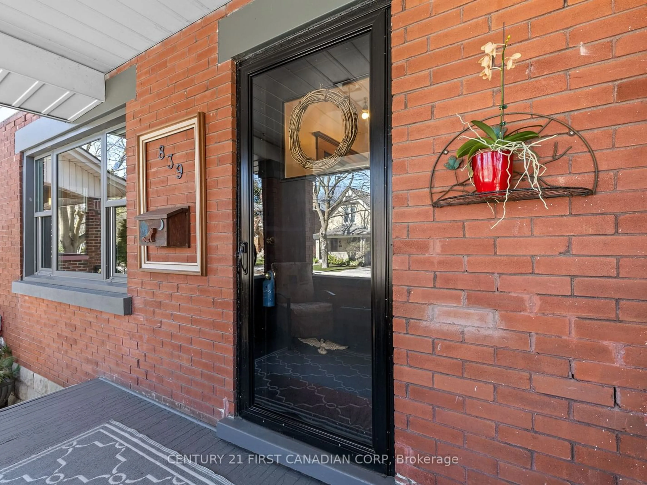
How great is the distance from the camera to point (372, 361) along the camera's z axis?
1.65 m

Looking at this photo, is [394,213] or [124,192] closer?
[394,213]

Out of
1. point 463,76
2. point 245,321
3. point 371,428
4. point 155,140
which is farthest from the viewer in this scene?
point 155,140

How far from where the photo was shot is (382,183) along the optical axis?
159cm

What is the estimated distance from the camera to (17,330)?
13.1 ft

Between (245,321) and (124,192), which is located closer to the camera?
(245,321)

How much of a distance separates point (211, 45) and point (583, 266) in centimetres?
239

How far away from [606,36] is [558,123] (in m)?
0.30

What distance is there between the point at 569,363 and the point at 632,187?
63 centimetres

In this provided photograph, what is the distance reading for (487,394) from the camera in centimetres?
133

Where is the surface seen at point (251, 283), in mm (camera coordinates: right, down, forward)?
(-459, 260, 2069)

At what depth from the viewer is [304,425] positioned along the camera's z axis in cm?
187

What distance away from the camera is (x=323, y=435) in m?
1.79

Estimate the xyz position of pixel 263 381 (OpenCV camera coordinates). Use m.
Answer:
(-0.38, 0.88, 2.07)

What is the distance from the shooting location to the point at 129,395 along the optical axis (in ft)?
8.49

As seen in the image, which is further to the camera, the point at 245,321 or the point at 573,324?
the point at 245,321

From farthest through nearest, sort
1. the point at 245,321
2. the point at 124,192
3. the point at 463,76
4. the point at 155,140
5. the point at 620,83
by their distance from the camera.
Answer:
the point at 124,192 > the point at 155,140 > the point at 245,321 > the point at 463,76 > the point at 620,83

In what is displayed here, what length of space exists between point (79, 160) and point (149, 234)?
2147mm

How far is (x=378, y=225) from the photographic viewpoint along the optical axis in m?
1.61

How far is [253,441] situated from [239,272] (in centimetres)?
99

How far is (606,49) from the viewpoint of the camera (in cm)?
116

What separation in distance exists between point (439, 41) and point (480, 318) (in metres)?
1.19

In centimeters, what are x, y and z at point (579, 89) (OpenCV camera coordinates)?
(90, -54, 120)
